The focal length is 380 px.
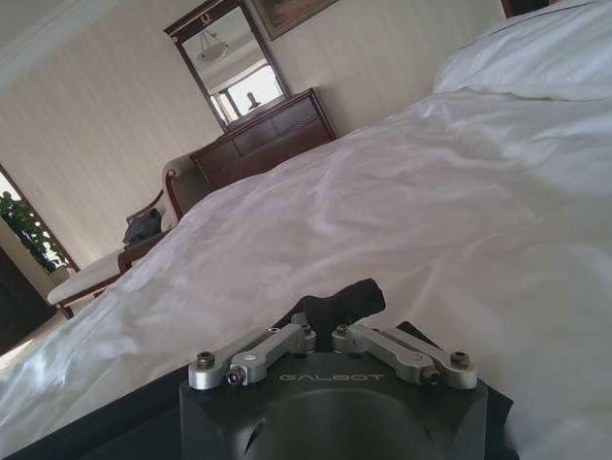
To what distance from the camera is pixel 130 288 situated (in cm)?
82.6

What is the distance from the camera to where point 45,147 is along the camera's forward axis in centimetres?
371.0

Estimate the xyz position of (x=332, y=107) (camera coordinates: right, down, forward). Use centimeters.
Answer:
(22.7, -107.2, 332.4)

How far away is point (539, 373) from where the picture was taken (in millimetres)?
197

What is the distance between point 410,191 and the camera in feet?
1.814

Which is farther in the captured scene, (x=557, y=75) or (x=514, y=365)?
(x=557, y=75)

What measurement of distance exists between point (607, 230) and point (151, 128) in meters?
3.795

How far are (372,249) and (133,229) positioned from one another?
11.019ft

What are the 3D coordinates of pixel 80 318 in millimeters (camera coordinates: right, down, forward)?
(-488, 192, 805)

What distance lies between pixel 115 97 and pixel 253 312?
12.151 feet

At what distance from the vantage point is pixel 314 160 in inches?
47.62

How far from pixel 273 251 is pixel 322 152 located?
0.786 m

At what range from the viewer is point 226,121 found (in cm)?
339.9

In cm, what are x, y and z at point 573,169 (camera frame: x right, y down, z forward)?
(26.7, -6.1, 38.1)

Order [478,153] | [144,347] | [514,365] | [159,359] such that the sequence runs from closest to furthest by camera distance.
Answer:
1. [514,365]
2. [159,359]
3. [144,347]
4. [478,153]

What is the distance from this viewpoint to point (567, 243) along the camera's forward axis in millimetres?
274

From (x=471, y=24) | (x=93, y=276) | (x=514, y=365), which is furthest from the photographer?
(x=93, y=276)

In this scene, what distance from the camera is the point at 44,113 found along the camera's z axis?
358.6 centimetres

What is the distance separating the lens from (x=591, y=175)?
0.356m

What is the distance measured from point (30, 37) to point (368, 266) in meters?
4.155

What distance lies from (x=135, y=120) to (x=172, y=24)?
921mm

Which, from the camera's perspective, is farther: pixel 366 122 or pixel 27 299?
pixel 27 299

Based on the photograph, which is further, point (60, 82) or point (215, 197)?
point (60, 82)
